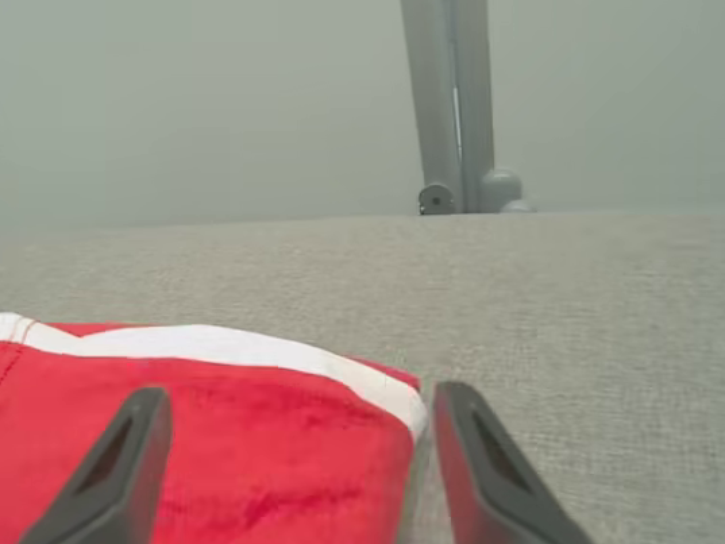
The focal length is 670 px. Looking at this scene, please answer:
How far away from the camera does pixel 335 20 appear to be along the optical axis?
65.0 cm

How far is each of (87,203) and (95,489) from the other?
32.78 inches

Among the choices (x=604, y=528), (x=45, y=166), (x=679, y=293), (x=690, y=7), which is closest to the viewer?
(x=604, y=528)

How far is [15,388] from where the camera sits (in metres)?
0.21

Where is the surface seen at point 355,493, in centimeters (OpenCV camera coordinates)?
(-0.1, 6.2, 18.1)

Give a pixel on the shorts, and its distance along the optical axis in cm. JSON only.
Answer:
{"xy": [211, 504], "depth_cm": 17.4}

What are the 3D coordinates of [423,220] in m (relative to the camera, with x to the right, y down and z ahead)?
(0.035, -0.028, 0.402)

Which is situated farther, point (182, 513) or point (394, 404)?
point (394, 404)

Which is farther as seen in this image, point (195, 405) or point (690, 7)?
point (690, 7)

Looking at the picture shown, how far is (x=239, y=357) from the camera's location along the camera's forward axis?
0.696 ft

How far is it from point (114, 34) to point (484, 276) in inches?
22.00

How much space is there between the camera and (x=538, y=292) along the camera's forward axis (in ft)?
0.99

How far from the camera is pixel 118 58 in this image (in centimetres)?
72.1

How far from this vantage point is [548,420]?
0.23 meters

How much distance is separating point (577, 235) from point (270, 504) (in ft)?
0.75

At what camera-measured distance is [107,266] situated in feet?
1.32

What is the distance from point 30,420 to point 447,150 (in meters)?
0.56

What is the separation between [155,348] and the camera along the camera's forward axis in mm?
220
